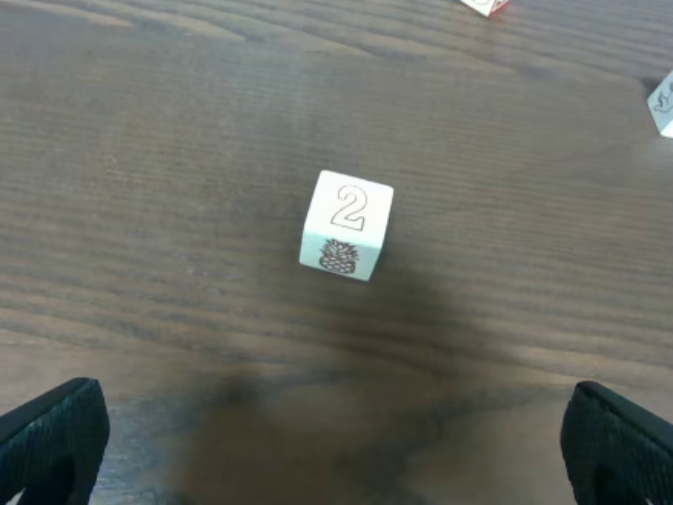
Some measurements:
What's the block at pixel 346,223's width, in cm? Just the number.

2.9

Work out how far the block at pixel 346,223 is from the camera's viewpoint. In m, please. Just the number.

0.187

